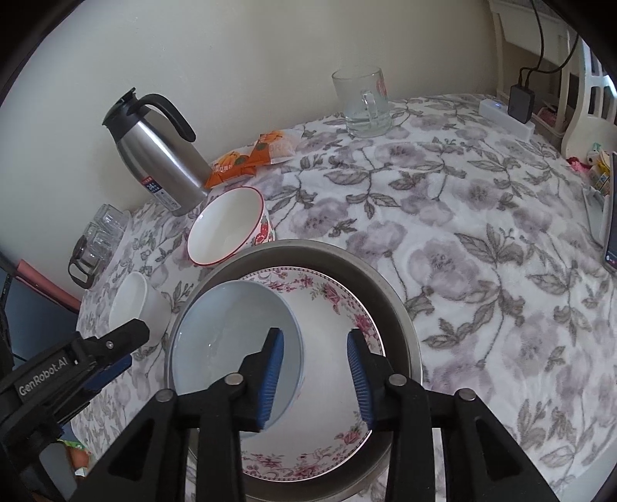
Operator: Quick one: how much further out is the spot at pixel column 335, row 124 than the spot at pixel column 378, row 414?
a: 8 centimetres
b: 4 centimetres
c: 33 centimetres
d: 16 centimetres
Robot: c: 33 centimetres
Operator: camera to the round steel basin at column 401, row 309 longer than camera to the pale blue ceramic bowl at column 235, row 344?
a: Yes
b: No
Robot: b: No
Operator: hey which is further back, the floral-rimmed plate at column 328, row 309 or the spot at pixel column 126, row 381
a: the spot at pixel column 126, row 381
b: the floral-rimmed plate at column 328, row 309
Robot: a: the spot at pixel column 126, row 381
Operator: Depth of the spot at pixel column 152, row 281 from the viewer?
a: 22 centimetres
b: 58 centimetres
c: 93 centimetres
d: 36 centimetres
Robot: d: 36 centimetres
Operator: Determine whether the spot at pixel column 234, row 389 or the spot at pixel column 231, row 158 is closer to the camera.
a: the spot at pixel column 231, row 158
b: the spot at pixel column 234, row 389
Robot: b: the spot at pixel column 234, row 389
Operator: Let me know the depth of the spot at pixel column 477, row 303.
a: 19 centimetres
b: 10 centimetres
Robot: a: 19 centimetres
